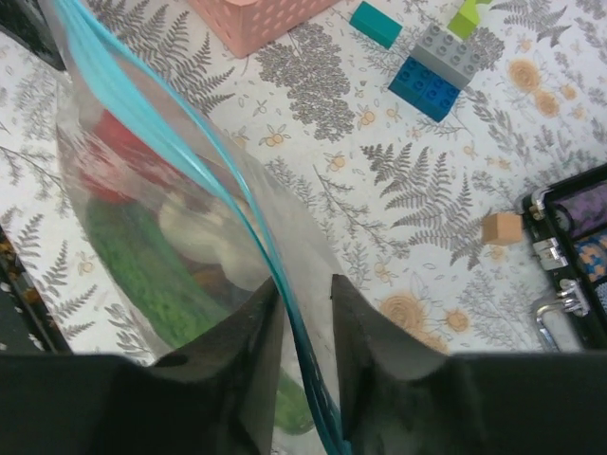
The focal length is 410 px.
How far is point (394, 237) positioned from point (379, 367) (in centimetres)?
32.3

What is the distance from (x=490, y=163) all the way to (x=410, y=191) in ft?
0.327

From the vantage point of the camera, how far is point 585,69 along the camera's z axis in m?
0.479

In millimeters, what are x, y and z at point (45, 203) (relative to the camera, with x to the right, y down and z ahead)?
(-207, -19, 329)

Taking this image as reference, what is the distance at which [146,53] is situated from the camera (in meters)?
0.375

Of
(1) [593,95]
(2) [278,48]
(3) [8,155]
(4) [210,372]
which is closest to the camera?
(4) [210,372]

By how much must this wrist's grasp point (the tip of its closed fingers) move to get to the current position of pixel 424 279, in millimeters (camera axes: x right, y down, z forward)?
(110, 28, 226)

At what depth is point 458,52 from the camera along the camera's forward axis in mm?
396

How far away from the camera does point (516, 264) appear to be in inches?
15.65

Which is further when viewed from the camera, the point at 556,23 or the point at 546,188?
the point at 556,23

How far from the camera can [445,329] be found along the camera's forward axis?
14.48 inches

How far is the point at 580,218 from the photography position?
36.9cm

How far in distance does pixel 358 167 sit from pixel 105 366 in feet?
1.212

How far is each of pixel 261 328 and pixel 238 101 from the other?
0.323 meters

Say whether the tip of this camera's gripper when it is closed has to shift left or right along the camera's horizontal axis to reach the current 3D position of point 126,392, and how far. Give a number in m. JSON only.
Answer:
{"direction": "left", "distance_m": 0.017}

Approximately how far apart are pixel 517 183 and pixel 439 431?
43.8cm

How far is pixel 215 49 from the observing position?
391mm

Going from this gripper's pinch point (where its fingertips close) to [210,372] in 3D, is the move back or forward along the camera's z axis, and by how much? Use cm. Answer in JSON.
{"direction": "back", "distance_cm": 8.7}

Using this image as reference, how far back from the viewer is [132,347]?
31.6cm

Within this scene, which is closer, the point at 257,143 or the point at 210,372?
the point at 210,372

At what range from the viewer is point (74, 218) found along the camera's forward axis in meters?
0.331

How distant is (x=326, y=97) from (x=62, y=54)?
272 millimetres

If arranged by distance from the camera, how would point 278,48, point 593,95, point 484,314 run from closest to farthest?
1. point 484,314
2. point 278,48
3. point 593,95

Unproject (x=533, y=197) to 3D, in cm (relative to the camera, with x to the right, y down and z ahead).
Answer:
(21.5, -2.8, 38.0)

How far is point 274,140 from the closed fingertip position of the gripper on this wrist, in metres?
0.253

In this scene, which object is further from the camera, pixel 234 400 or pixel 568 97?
pixel 568 97

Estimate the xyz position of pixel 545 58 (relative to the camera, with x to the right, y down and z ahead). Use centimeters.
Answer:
(28.2, -19.7, 47.0)
